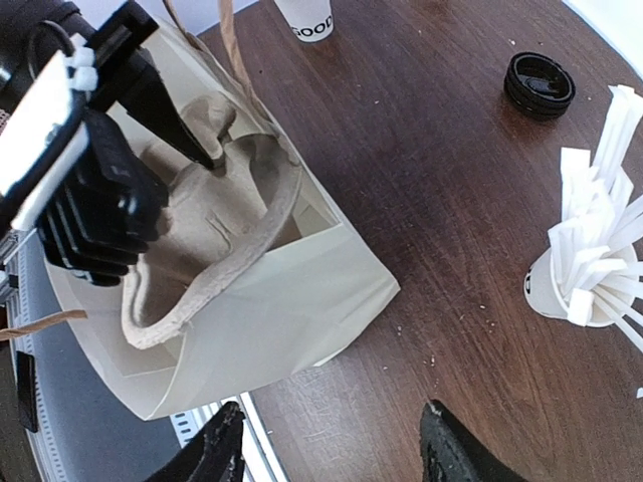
<question>How far into the scene is the surface at <446, 124>, counting from the camera (meters)?</question>
<answer>Roughly 0.387 meters.</answer>
<question>How far into the scene is the surface at <457, 219>, counting from the camera (meters)?</question>
<answer>Roughly 0.355 meters.</answer>
<question>How far into the scene is the surface at <564, 395>, counting from the camera (meters)?</question>
<answer>Roughly 0.277 meters.</answer>
<question>How far into the scene is the surface at <467, 52>, counting from the camera (meters)?</question>
<answer>Roughly 0.407 meters.</answer>
